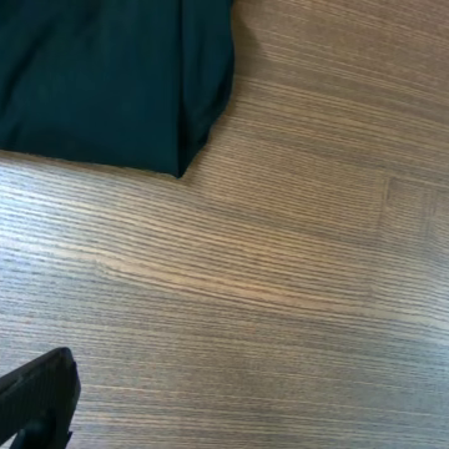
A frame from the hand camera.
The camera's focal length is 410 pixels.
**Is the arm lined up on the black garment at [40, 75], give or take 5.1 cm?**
No

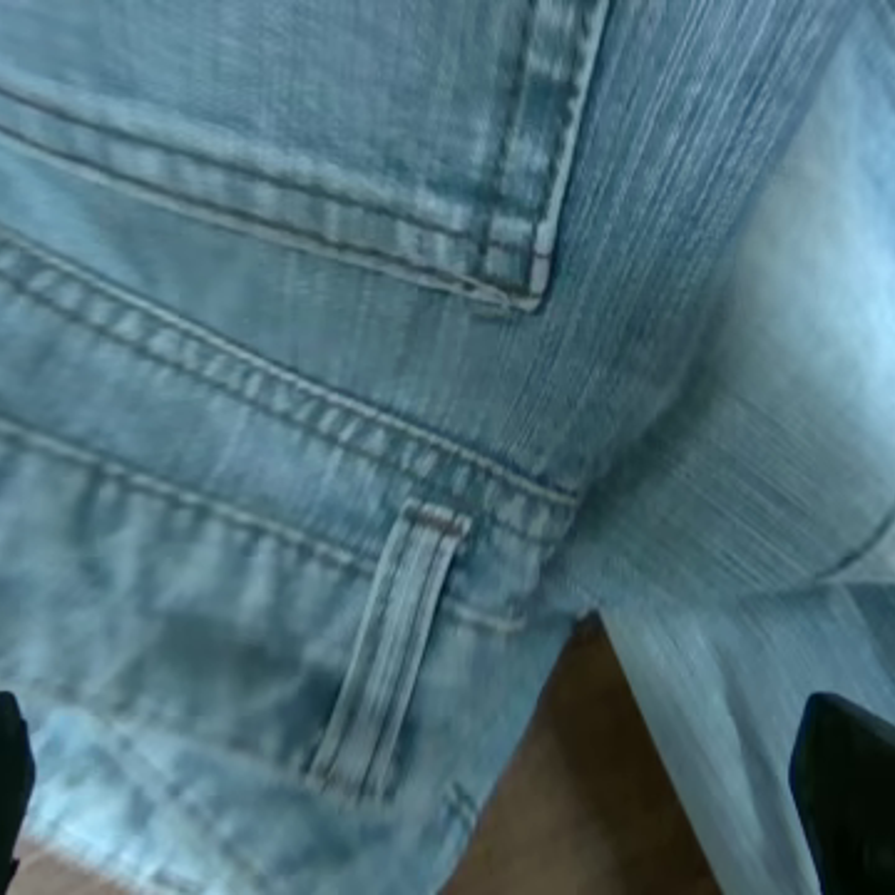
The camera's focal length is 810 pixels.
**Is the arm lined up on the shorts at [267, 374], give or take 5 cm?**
Yes

